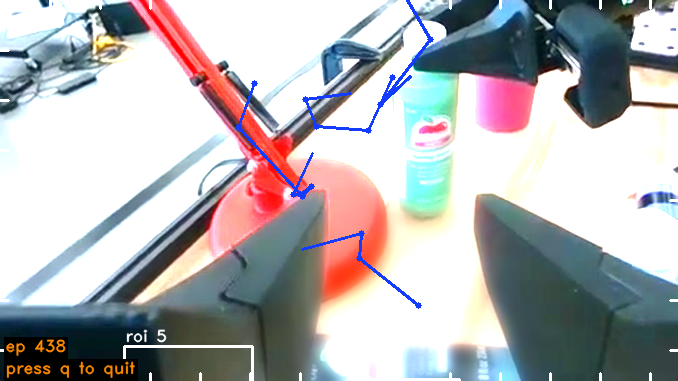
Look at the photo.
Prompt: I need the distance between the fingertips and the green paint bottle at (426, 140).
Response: 23.8 cm.

